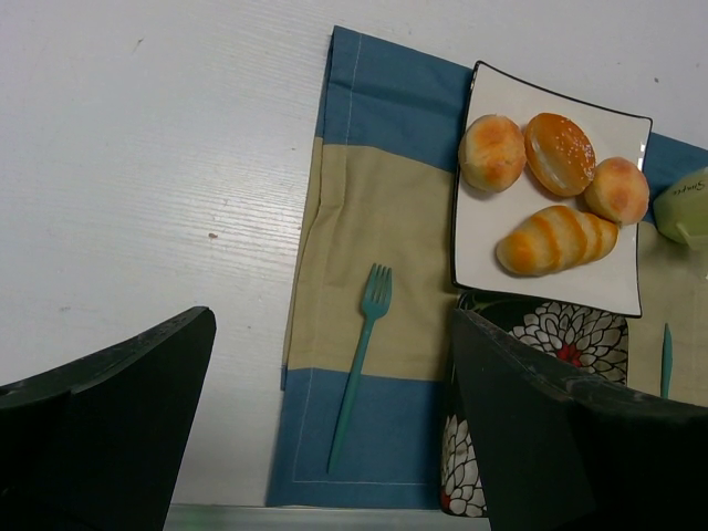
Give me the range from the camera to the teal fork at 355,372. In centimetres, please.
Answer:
36.7 cm
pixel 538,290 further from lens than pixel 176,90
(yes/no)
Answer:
yes
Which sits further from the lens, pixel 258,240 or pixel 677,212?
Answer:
pixel 677,212
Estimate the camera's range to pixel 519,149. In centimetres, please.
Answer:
38.1 cm
